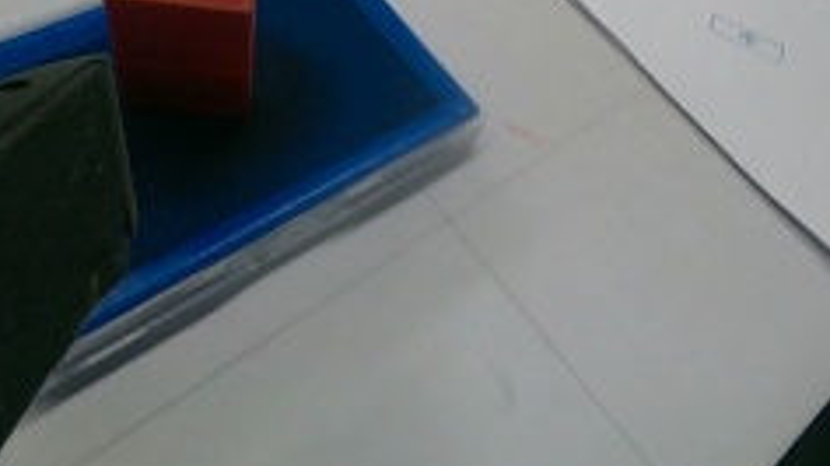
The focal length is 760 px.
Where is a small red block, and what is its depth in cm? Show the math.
Pixel: (176, 36)
Edges: (109, 33), (252, 48)
Span in the image = √((252 - 109)² + (48 - 33)²) = 144 px
Physical span ≈ 3.3 cm
Depth = focal length × physical span / span in the image = 760 × 3.3 / 144 = 17.4 cm
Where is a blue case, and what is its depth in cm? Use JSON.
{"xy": [306, 110], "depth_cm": 21.1}
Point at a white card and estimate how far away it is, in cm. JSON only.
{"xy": [733, 57], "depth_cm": 28.2}
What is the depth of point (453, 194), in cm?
22.5
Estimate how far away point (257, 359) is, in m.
0.187
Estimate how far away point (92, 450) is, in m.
0.167
